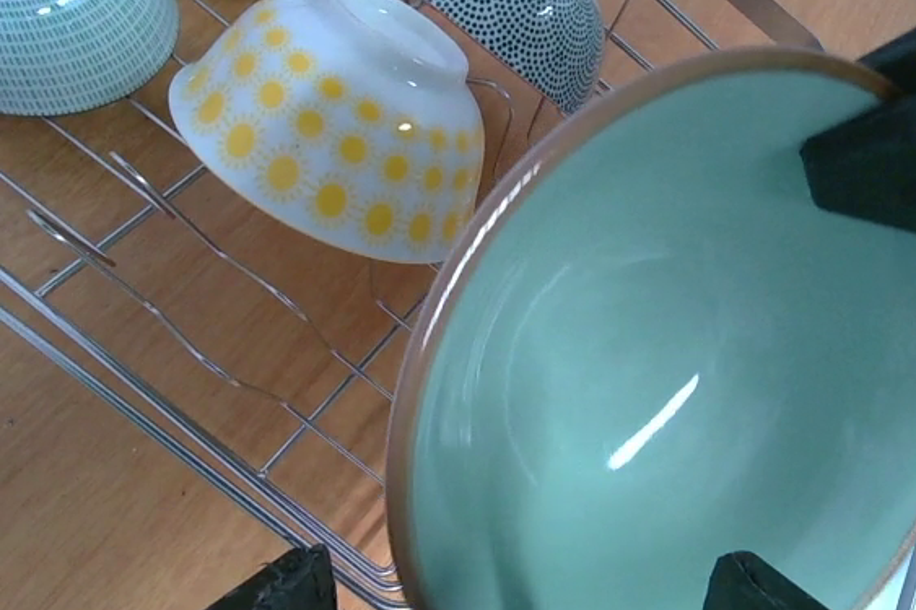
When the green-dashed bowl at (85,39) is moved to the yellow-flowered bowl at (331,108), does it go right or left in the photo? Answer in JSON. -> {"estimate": "right"}
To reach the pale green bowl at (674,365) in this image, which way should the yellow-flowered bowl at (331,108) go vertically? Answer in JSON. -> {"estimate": "down"}
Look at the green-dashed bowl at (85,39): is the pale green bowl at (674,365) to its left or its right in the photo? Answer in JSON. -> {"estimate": "right"}
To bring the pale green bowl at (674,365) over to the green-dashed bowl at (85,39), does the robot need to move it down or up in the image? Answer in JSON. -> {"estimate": "up"}
